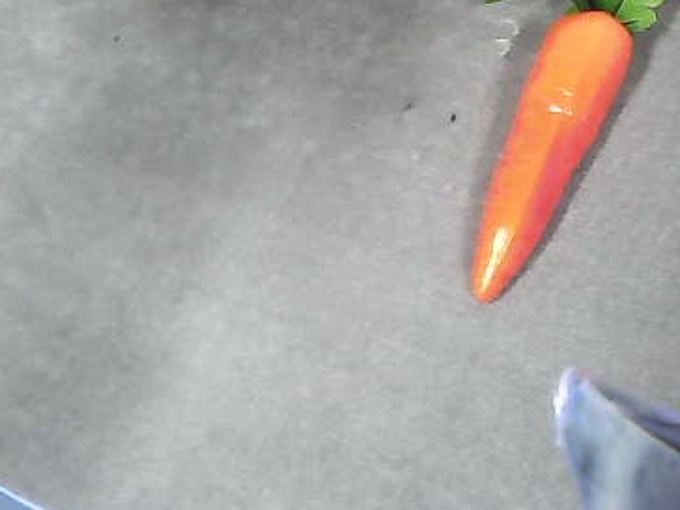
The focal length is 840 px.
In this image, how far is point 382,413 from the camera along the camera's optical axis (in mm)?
378

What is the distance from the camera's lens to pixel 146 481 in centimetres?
39.2

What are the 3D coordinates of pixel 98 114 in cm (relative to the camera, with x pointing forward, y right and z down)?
(48.0, -14.1, -8.2)

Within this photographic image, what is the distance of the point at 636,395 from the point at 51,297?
0.289 metres

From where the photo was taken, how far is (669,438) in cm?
11.3

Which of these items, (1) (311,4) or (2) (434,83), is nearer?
(2) (434,83)

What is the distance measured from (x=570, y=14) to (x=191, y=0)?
0.735 feet

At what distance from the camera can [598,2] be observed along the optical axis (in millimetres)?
403

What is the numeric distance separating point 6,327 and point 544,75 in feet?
0.985

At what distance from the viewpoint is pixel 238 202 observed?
0.434 meters

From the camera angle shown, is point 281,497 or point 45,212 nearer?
point 281,497

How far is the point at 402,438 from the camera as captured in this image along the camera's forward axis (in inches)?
14.67

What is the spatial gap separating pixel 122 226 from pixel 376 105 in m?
0.150

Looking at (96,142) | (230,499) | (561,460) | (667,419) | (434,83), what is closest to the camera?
(667,419)

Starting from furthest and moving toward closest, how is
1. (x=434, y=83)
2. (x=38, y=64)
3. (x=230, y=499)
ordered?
(x=38, y=64)
(x=434, y=83)
(x=230, y=499)

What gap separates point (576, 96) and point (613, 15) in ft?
0.174

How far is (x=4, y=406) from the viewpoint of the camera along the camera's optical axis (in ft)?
1.389

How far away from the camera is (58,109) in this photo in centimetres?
48.9

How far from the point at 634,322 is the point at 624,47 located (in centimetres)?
12.2

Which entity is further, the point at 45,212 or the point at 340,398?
the point at 45,212

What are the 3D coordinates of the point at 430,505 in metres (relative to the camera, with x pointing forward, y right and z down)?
(0.360, 0.037, 0.105)

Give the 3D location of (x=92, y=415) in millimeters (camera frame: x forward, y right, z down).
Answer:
(410, -122, 79)

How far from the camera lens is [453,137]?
42.2 cm
